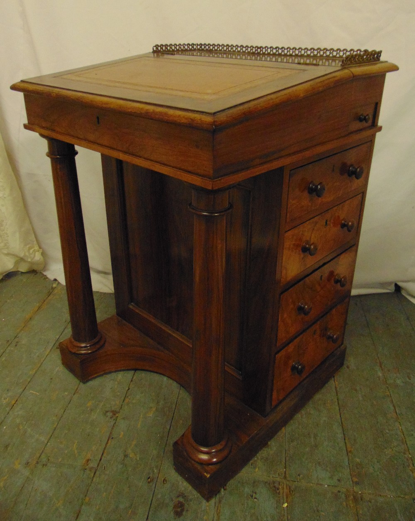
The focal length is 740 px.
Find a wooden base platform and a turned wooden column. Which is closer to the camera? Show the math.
Wooden base platform: at (236, 411), depth ≈ 154.6 cm
Turned wooden column: at (208, 329), depth ≈ 131.8 cm
Comparison: 131.8 < 154.6
Closer to the camera: turned wooden column
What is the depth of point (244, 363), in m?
1.53
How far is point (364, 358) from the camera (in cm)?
182.7
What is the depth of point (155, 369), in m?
1.74
